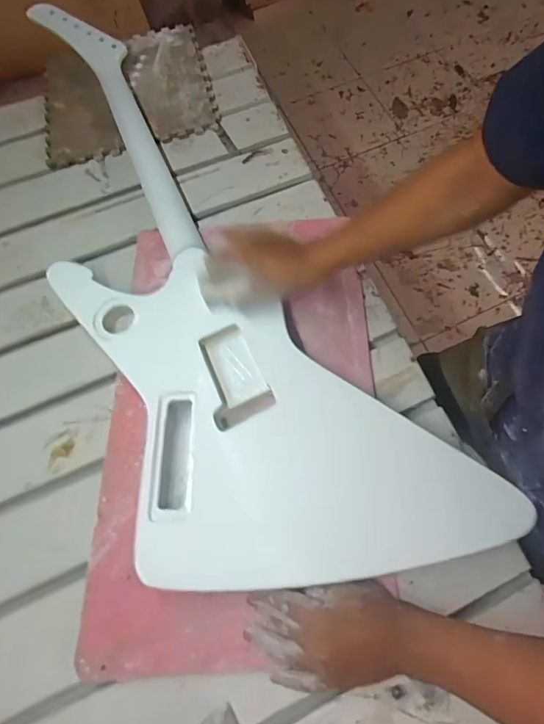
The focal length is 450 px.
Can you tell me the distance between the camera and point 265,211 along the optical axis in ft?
2.26

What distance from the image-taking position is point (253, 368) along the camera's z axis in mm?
583

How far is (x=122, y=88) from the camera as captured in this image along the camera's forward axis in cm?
77.1

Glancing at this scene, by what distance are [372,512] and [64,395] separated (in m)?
0.43

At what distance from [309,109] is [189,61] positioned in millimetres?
1072

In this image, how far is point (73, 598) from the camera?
0.59 meters

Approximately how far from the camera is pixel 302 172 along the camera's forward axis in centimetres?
70.7

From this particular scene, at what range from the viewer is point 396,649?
46.4 centimetres

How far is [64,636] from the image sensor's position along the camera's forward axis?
582 millimetres

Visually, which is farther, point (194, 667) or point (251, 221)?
point (251, 221)

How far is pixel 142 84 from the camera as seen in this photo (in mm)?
795

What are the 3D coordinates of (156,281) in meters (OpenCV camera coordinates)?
(-0.165, -0.128, 0.678)

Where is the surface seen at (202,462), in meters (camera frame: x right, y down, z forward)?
(-0.073, 0.105, 0.557)

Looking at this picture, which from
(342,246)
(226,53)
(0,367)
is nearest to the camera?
(342,246)

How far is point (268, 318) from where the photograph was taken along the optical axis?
577mm

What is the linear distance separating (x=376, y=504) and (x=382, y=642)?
0.389 feet

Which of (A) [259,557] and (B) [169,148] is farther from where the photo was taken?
(B) [169,148]

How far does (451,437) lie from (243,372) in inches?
10.70

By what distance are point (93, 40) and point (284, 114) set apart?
3.558 feet

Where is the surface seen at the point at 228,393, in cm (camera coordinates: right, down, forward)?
(-5.0, 3.0, 59.4)

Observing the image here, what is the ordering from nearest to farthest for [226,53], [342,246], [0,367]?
[342,246] < [0,367] < [226,53]

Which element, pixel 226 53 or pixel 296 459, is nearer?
pixel 296 459

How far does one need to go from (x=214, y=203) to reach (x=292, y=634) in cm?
57.9
